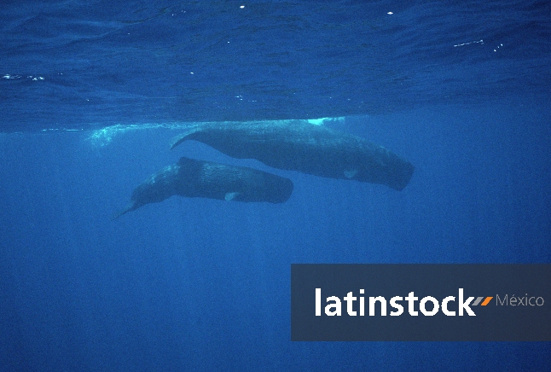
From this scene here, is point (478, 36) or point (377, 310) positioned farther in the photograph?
point (377, 310)

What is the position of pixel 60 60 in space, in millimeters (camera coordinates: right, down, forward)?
(-5474, -3179, 10946)

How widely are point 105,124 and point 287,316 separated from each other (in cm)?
2331

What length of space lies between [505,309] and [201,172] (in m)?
10.6

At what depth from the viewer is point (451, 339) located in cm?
1485

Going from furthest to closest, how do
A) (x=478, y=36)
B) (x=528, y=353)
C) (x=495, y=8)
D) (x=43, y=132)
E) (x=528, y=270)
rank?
(x=43, y=132)
(x=528, y=353)
(x=528, y=270)
(x=478, y=36)
(x=495, y=8)

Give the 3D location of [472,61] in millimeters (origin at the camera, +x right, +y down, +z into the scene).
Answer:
(6359, -4010, 14679)

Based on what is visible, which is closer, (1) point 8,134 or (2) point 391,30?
(2) point 391,30

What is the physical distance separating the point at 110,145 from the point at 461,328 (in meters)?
39.3

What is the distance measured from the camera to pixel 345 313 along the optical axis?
23.9 m

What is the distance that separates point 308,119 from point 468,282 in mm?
13248

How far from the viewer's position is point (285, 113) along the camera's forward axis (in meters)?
21.7

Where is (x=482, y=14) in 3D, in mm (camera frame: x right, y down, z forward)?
(4506, -3720, 10008)

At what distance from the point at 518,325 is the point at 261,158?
1472cm

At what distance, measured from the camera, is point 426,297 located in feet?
36.7

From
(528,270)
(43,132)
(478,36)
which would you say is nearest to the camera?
(478,36)

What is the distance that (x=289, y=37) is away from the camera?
418 inches

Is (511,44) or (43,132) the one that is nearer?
(511,44)

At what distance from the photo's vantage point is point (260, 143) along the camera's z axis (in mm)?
13431

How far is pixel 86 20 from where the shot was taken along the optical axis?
8.52 m

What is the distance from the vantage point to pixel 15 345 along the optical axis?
29253mm

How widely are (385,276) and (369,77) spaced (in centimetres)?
697

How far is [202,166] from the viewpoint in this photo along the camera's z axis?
11.7 m
